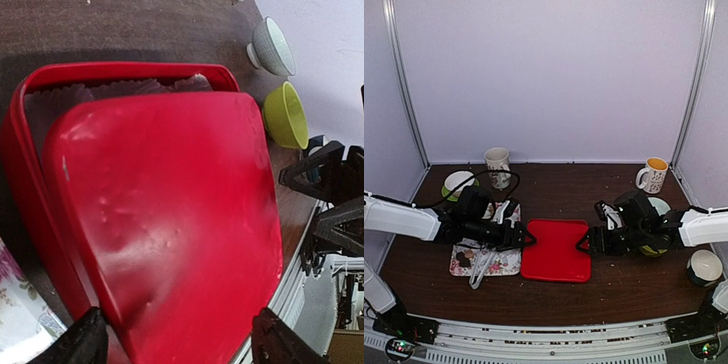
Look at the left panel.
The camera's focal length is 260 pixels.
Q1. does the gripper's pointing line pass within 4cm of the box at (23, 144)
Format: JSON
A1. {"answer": false}

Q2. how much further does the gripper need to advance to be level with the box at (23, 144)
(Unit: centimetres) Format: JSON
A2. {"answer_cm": 2.2}

